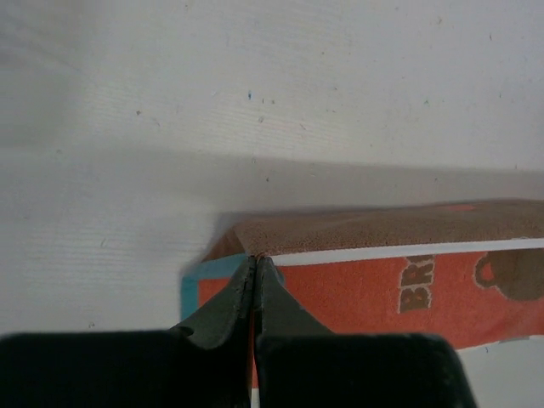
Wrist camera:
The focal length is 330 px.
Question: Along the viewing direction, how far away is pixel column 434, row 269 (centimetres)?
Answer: approx. 31.5 centimetres

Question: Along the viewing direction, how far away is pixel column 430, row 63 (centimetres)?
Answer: approx. 28.4 centimetres

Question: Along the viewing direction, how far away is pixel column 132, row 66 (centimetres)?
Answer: approx. 21.5 centimetres

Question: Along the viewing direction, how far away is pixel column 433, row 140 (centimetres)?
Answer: approx. 29.8 centimetres

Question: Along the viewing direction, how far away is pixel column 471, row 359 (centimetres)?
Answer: approx. 36.2 centimetres

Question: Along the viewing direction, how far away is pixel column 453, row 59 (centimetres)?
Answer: approx. 29.0 centimetres

